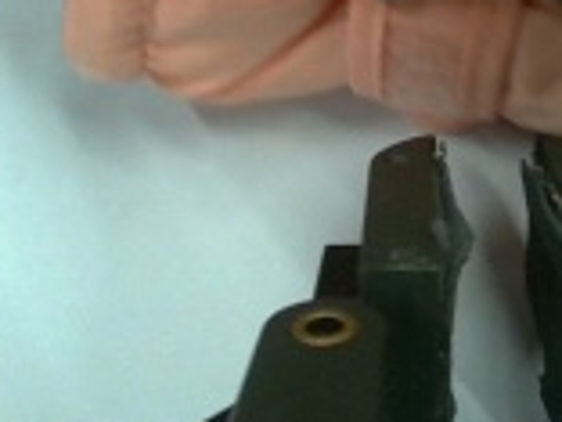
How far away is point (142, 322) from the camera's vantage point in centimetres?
12.5

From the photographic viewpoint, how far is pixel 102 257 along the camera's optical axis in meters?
0.13

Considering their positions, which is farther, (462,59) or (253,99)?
(253,99)

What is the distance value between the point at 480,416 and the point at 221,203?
2.11 inches

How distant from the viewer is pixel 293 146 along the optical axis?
13.3 cm

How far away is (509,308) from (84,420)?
0.210ft

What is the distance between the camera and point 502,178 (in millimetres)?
109

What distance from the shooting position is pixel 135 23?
12.1cm

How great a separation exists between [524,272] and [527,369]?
0.041ft

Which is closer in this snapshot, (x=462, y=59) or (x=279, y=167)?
(x=462, y=59)

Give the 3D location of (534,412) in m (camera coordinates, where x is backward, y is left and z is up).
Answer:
(-0.103, -0.034, -0.027)

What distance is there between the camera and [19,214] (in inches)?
5.45

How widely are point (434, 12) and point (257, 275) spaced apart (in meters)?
0.05

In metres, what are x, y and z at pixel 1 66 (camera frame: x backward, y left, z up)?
(-0.153, 0.050, 0.027)

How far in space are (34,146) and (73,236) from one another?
20 millimetres

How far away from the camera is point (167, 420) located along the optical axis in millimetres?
114

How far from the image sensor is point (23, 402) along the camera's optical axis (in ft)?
0.41

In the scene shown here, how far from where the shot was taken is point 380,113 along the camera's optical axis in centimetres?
12.1

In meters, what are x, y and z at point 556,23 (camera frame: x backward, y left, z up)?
(-0.098, -0.036, 0.025)
